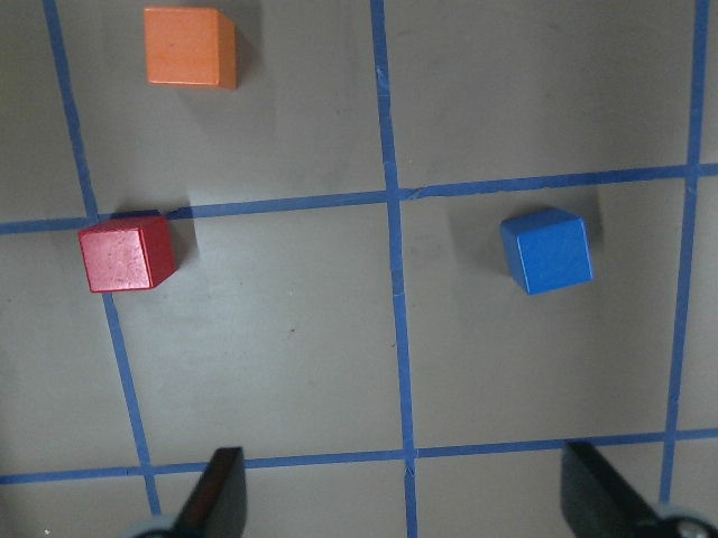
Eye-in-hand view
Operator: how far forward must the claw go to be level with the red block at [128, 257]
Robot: Around 22.8 centimeters
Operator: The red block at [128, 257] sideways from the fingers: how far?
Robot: 18.3 centimeters to the left
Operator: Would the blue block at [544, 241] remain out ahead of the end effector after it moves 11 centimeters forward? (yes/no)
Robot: Yes
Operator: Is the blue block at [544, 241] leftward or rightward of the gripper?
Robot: Right
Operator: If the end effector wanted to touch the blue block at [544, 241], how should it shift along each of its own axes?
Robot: 11.9 centimeters to the right; 5.3 centimeters up; 22.2 centimeters forward
